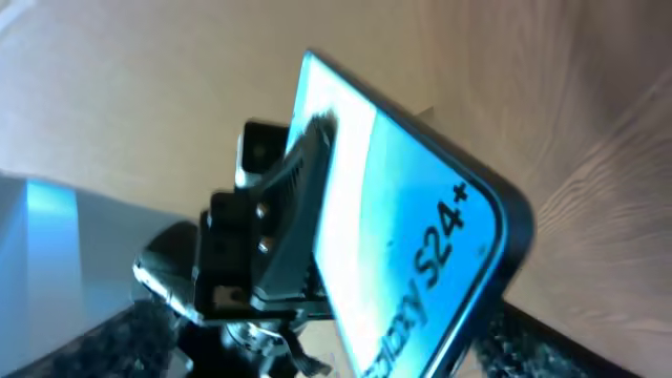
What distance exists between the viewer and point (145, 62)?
506 millimetres

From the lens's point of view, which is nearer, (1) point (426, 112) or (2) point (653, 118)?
(2) point (653, 118)

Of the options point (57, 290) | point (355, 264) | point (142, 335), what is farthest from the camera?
point (57, 290)

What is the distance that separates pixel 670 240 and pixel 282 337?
0.309 m

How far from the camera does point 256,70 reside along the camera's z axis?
596 millimetres

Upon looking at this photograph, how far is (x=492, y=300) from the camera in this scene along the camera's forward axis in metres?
0.062

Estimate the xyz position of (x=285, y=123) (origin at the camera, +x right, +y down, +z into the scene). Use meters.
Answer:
(-0.105, -0.141, 0.752)

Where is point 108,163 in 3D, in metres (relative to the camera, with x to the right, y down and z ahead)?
(-0.446, -0.048, 0.673)

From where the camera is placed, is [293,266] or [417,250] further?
[293,266]

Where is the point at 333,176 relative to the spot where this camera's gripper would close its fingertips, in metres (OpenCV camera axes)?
(0.000, -0.039, 0.030)

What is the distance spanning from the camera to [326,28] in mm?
567

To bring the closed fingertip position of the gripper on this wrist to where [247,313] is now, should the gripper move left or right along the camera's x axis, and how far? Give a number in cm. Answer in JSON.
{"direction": "left", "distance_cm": 4.1}

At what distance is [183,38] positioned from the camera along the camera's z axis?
493 mm

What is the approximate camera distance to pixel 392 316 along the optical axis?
0.086 metres

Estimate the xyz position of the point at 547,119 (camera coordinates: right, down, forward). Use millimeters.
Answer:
(225, -71, 354)

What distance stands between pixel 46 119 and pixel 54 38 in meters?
0.162

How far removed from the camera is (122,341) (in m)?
0.070

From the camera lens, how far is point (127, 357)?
72 mm

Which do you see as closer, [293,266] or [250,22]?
[293,266]

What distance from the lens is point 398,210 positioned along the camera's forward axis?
86mm

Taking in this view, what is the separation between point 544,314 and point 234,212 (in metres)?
0.984

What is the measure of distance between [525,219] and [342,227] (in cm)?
6.8

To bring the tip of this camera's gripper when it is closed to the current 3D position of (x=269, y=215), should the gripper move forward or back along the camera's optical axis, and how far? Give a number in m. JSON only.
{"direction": "forward", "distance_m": 0.053}

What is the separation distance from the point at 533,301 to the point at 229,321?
3.291 feet

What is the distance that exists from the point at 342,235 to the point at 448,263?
5.4 cm

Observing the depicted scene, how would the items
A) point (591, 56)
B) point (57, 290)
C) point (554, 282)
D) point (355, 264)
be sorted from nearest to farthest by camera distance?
point (355, 264), point (591, 56), point (554, 282), point (57, 290)

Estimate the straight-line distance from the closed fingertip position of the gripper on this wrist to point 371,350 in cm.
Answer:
1.6
